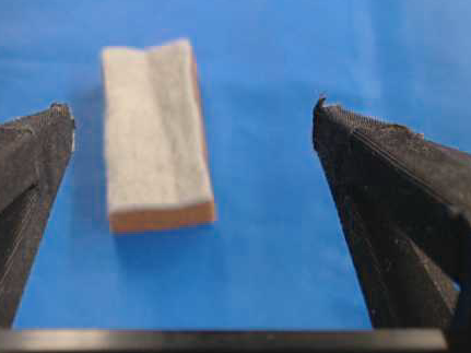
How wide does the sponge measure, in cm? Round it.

5 centimetres

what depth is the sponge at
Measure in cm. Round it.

37 centimetres

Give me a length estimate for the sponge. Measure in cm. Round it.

10 centimetres

